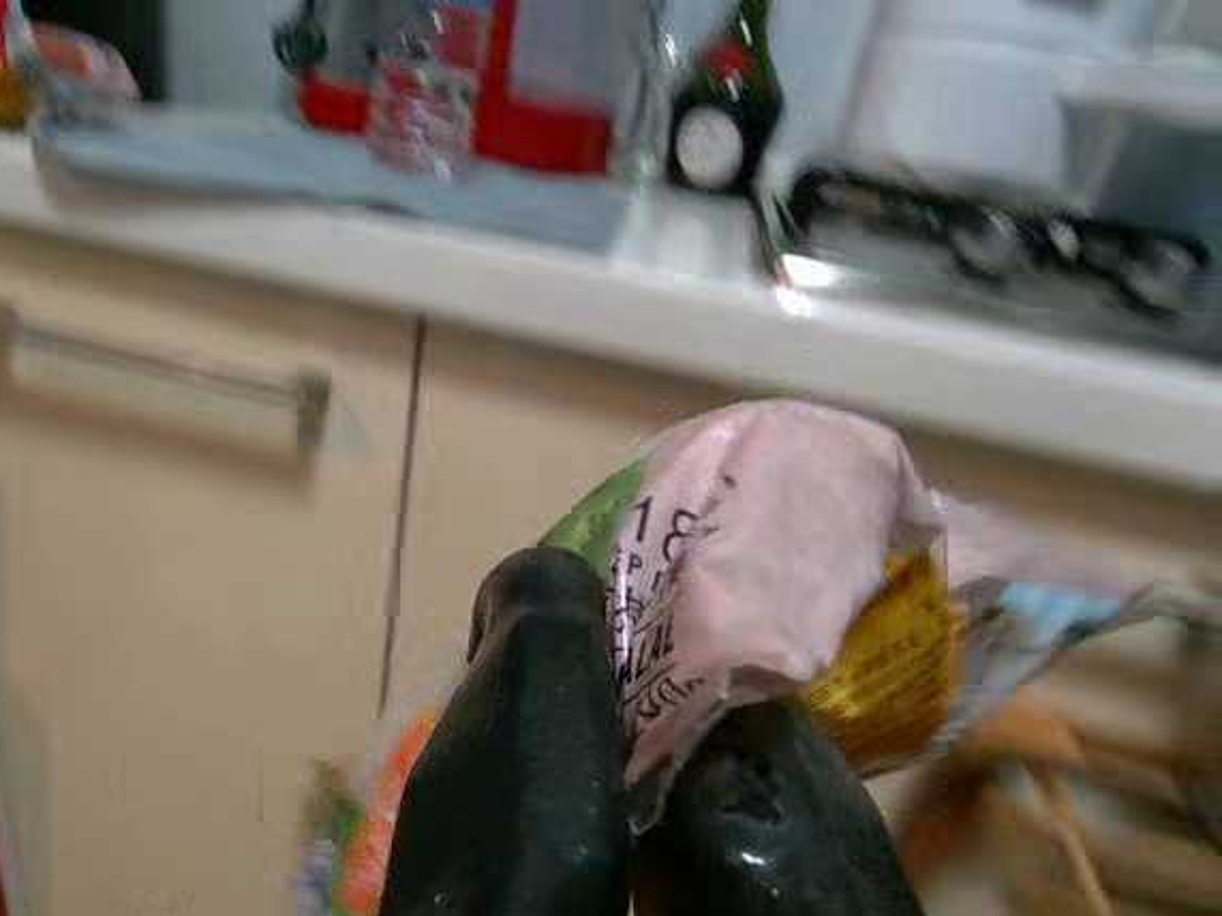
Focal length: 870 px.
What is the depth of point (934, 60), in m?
0.614
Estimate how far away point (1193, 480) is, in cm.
34.8
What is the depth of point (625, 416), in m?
0.403
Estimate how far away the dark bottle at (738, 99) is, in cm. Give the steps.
Physical span ≈ 8.4 cm
Edges: (690, 79), (779, 116)
Span in pixels = √((779 − 690)² + (116 − 79)²) = 96 px
Distance = focal length × physical span / span in pixels = 870 × 8.4 / 96 = 76.1 cm
